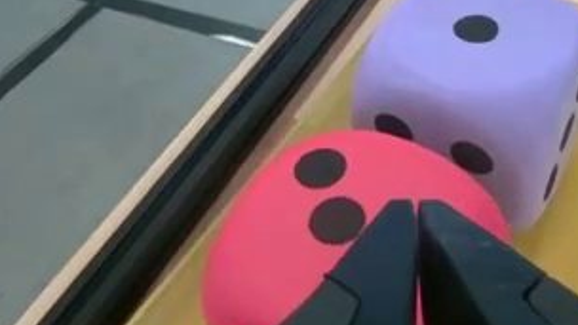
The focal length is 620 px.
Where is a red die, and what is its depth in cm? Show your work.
Position in the image: (314, 215)
Edge pixels: (205, 273), (458, 168)
Span in pixels = √((458 - 205)² + (273 - 168)²) = 274 px
Real span ≈ 8.3 cm
Depth = focal length · real span / span in pixels = 620 · 8.3 / 274 = 18.8 cm
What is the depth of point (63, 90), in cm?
171.2
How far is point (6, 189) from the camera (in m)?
1.480
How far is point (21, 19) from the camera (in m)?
1.982
